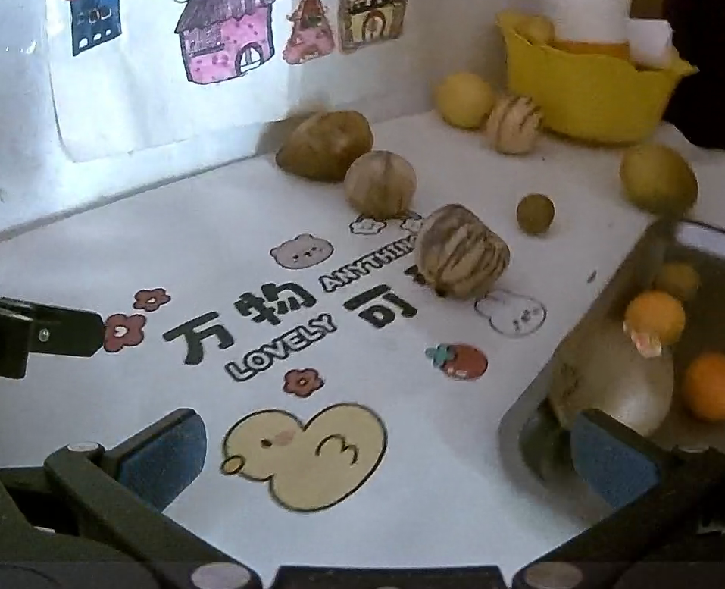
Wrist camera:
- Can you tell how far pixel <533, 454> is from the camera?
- Approximately 8.9 inches.
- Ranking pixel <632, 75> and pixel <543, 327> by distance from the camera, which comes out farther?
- Pixel <632, 75>.
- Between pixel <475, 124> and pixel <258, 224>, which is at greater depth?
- Pixel <475, 124>.
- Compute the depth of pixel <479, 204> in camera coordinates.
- Approximately 16.5 inches.
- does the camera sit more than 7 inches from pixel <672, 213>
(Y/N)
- Y.
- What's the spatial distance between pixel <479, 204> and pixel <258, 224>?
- Approximately 6.5 inches.
